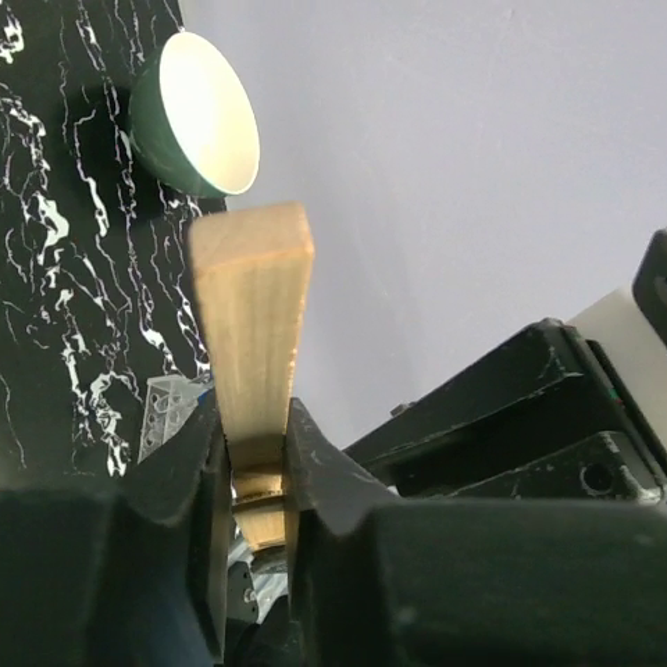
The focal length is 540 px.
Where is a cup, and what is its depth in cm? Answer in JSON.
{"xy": [192, 121], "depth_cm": 56.0}
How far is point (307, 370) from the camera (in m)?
0.74
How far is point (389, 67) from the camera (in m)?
0.60
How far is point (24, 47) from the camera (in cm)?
43.4
